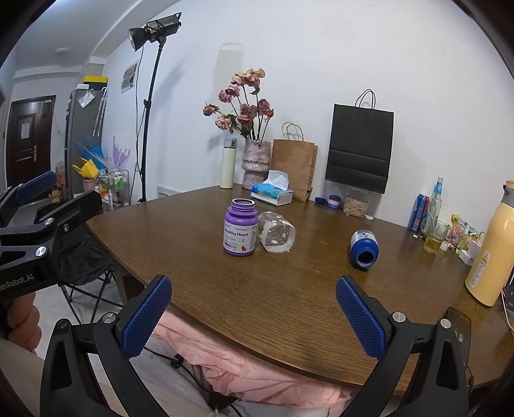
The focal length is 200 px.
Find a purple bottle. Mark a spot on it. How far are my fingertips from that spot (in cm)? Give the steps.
Where the fingertips would meet: at (255, 272), depth: about 12.9 cm
Purple bottle: at (241, 219), depth: about 34.4 cm
Forward = object depth - fingertip depth = 34.4 - 12.9 = 21.5 cm
Right of the fingertips: about -2.2 cm
Down from the fingertips: about -3.4 cm
Distance = sqrt(forward^2 + right^2 + down^2) = sqrt(21.5^2 + (-2.2)^2 + (-3.4)^2) = 21.9 cm
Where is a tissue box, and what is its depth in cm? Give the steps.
Pixel: (268, 193)
Edge pixels: (251, 189), (291, 199)
Size in pixels = sqrt((291 - 251)^2 + (199 - 189)^2) = 41 px
Physical size: about 16.0 cm
Distance = focal length * physical size / size in pixels = 200 * 16.0 / 41 = 78.0 cm
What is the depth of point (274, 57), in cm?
78.1
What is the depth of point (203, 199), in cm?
68.8
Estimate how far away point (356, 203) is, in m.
0.72
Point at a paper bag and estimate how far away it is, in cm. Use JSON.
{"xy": [293, 158], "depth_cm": 84.1}
